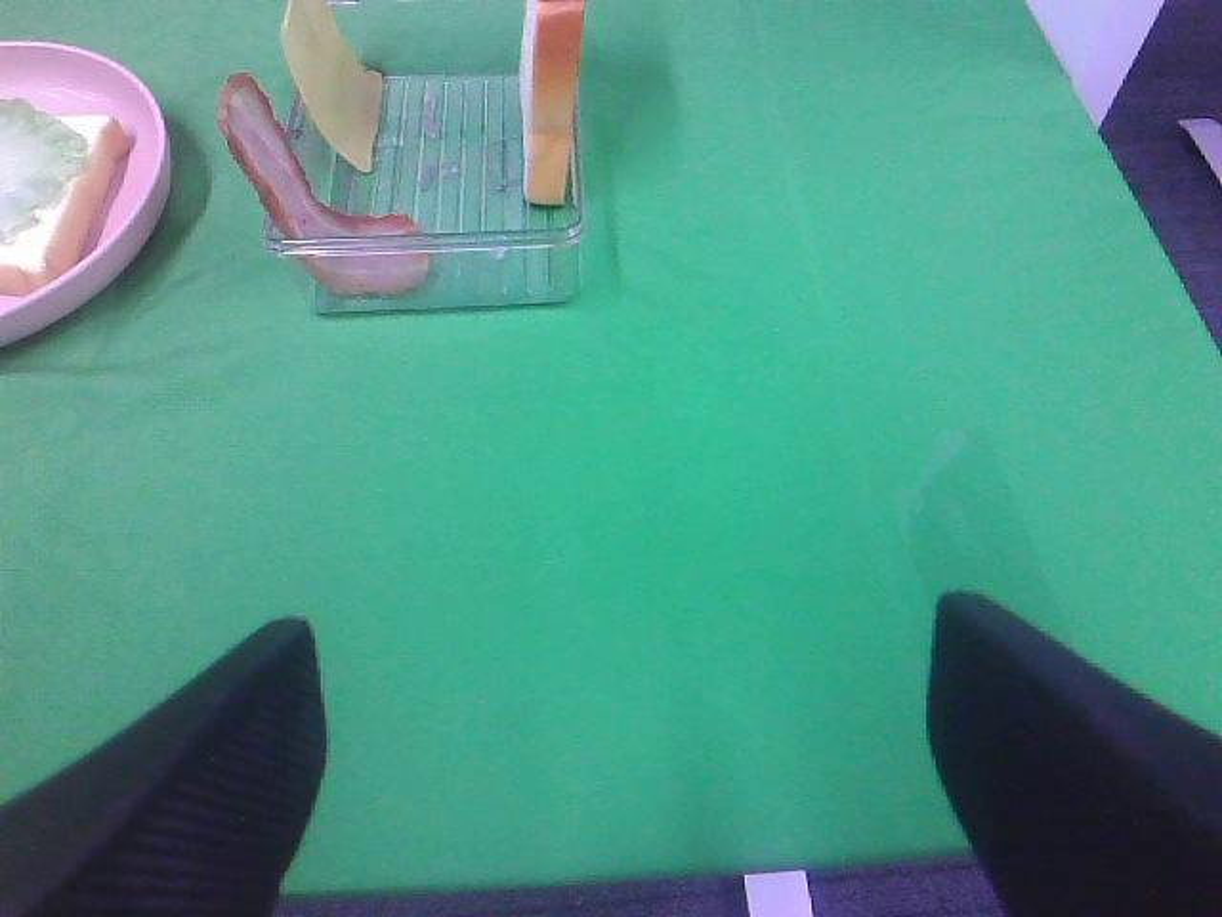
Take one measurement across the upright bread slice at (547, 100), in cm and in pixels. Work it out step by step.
Actual span ≈ 2.4 cm
Edges: (523, 99), (578, 103)
Span in pixels = sqrt((578 - 523)^2 + (103 - 99)^2) = 55 px
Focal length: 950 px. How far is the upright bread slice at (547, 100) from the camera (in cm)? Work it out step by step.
Depth = focal length * actual span / span in pixels = 950 * 2.4 / 55 = 41.5 cm
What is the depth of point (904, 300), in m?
0.442
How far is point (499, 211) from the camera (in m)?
0.473
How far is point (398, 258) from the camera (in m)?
0.416
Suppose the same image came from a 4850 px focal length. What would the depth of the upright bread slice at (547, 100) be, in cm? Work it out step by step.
Depth = focal length * actual span / span in pixels = 4850 * 2.4 / 55 = 211.6 cm
